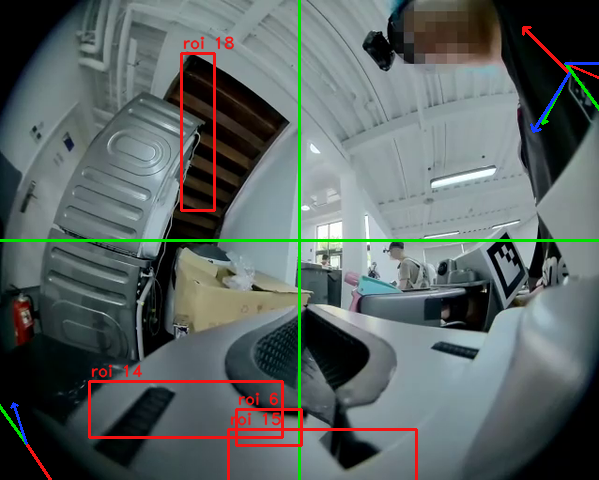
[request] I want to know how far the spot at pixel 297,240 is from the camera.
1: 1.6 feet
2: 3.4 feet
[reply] 2
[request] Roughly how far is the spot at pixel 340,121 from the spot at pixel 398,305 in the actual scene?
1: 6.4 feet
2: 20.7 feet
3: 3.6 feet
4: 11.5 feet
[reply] 1
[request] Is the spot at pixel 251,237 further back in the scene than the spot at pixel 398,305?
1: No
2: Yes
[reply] 2
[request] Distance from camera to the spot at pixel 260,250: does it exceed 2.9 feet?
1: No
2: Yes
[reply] 2
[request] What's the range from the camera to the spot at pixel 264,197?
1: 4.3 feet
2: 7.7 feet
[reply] 1
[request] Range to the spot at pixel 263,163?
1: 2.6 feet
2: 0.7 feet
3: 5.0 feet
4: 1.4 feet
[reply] 3
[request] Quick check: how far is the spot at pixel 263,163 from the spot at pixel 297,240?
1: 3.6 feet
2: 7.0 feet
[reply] 1
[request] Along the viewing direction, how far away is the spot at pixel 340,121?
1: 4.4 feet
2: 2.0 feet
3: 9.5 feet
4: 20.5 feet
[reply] 1
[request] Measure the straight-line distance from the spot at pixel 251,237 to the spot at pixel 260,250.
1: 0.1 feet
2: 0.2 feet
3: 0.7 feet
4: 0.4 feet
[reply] 3
